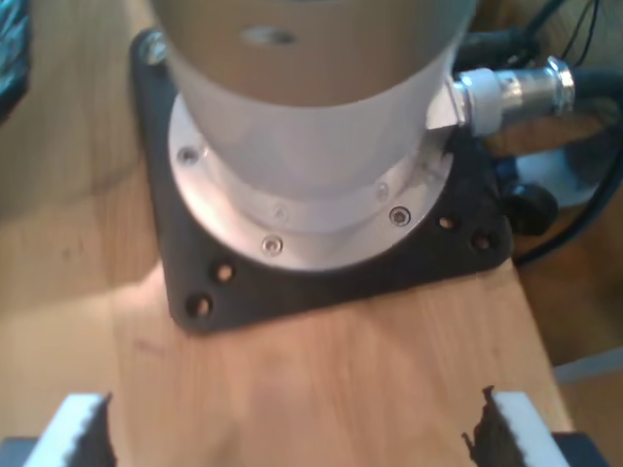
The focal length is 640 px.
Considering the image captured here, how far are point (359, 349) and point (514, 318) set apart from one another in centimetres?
6.5

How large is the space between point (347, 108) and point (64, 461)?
9.3cm

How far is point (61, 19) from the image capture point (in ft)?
1.025

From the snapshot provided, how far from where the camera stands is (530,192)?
0.269 metres

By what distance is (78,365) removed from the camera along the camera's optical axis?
0.262 metres

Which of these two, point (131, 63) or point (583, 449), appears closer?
point (583, 449)

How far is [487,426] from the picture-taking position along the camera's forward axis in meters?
0.124

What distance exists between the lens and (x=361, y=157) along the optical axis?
0.176 metres

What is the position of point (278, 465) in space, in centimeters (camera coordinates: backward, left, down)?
(-24.8, 1.3, 9.0)

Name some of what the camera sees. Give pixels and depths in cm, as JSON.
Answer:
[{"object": "wooden tabletop", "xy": [329, 372], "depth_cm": 25.8}, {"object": "metal connector", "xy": [518, 87], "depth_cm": 24.9}, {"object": "black mounting plate", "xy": [214, 298], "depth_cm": 26.4}]

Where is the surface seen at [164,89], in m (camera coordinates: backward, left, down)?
(-0.291, 0.067, -0.065)

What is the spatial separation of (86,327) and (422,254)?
143 millimetres

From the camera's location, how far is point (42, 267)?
27.5 cm

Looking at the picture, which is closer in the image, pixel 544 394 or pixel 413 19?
pixel 413 19

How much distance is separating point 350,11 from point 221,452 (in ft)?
0.617

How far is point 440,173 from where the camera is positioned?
25.4cm

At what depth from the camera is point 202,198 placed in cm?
26.5

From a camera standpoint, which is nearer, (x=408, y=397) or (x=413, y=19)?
(x=413, y=19)
